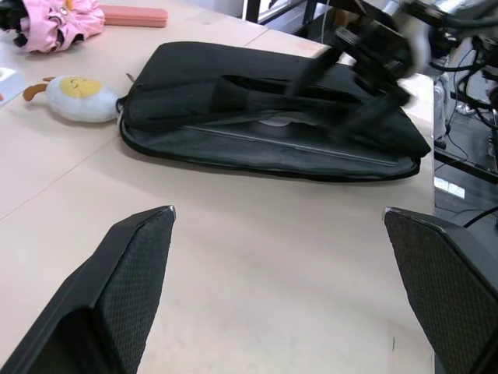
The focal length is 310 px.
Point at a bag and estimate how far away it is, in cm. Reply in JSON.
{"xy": [198, 103], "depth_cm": 36.9}
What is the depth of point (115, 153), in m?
0.363
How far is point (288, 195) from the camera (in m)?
0.334
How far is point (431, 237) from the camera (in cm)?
7.6
